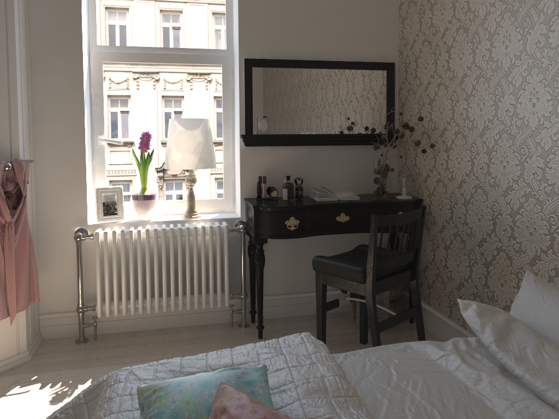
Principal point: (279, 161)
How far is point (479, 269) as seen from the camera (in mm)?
2530

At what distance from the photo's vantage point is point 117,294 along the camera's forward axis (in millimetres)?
2877

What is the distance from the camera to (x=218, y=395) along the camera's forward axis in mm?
1082

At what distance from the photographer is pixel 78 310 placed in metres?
2.87

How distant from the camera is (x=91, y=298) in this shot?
300cm

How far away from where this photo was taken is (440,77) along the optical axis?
285 centimetres

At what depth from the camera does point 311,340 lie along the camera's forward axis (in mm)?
1617

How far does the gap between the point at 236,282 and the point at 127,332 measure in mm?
745

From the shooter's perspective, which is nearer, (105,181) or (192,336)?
(192,336)

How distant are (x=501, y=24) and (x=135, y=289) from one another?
2549 millimetres

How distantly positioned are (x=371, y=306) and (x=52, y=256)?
6.34 feet

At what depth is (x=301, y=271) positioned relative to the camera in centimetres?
329

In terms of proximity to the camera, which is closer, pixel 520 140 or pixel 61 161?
pixel 520 140

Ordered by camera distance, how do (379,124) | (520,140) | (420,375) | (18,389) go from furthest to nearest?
(379,124), (18,389), (520,140), (420,375)

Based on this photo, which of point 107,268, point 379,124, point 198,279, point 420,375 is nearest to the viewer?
point 420,375

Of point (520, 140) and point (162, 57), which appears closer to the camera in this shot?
point (520, 140)

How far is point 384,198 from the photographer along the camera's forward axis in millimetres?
3045

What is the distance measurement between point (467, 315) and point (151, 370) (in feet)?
3.60

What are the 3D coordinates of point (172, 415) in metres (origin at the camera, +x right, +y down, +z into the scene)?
(-0.24, 0.56, 1.07)

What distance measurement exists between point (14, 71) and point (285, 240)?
1907 millimetres

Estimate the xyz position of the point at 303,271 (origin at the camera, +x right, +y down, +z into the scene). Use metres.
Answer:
(0.17, 0.76, 3.30)

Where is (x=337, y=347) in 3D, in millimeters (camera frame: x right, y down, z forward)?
(335, 1086, 2798)

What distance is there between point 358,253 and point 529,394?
1.43m
